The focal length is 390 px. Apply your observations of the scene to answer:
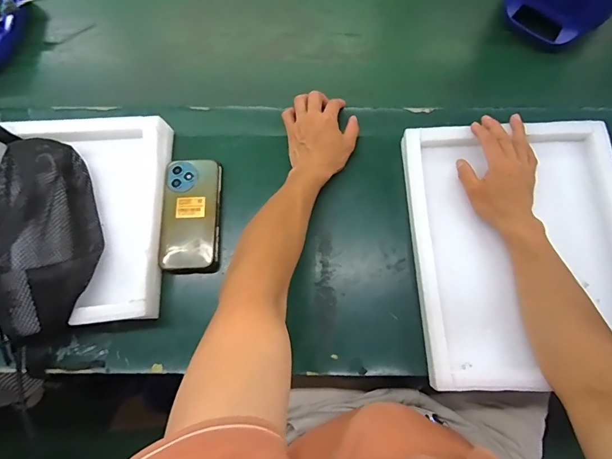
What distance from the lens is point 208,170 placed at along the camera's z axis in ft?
1.90

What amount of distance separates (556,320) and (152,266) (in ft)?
1.67

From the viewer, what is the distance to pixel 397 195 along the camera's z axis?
574mm

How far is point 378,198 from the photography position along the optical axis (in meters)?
0.57

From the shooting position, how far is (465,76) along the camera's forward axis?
2.539 feet

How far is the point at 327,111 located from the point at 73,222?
386mm

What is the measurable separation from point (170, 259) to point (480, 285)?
419mm

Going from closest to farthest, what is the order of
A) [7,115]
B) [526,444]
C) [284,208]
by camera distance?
[284,208] → [526,444] → [7,115]

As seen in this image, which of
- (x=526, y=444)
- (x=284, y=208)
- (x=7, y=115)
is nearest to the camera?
(x=284, y=208)

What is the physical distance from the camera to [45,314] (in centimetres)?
49.6

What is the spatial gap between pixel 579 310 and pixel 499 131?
254 millimetres

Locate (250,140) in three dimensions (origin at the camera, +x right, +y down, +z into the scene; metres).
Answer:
(-0.084, -0.139, 0.605)

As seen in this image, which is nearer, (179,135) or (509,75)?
(179,135)

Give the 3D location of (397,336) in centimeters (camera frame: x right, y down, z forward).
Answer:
(12.5, 14.4, 51.1)

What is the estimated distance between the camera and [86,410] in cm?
119.5

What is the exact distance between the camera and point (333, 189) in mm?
577

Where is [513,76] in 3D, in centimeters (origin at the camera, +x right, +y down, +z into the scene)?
(39.4, -29.2, 70.5)

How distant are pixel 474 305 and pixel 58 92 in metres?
0.72

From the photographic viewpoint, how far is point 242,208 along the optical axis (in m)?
0.58

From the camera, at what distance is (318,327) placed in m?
0.52

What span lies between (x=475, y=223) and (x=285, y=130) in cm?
31.2

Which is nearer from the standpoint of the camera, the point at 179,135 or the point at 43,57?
the point at 179,135

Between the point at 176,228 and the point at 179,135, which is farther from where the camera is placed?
the point at 179,135
